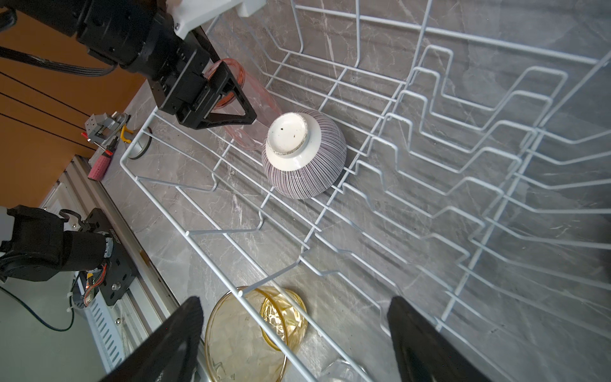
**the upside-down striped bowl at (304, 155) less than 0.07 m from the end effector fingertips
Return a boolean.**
false

